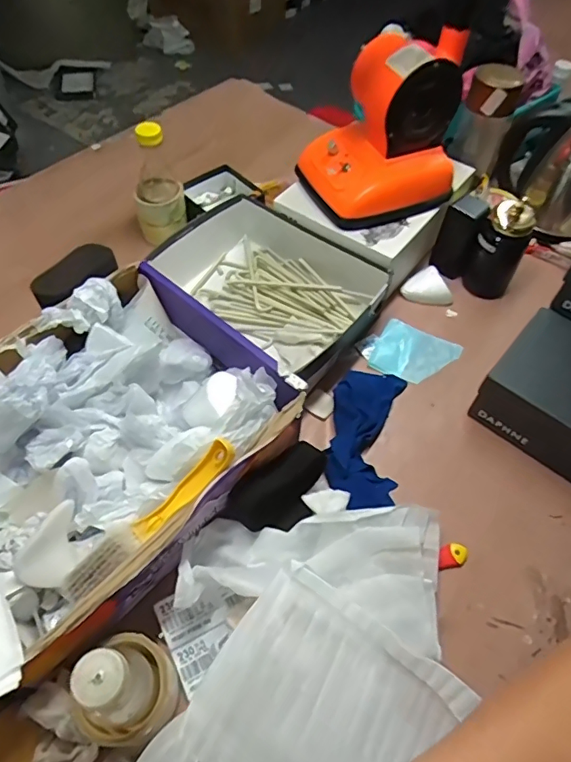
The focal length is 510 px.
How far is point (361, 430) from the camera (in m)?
0.690
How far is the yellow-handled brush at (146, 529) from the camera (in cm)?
52.5
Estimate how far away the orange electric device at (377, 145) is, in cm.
76.5
